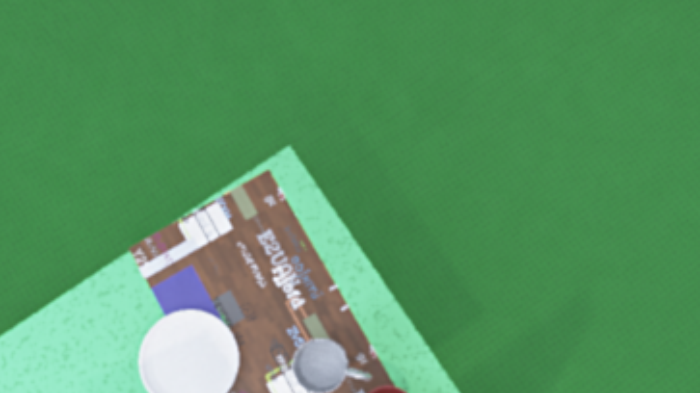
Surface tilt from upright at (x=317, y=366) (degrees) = 90°
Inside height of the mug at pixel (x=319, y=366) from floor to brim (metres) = 0.110 meters
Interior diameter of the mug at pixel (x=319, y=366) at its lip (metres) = 0.085 meters
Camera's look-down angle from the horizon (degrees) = 78°
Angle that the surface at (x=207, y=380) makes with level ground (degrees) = 1°
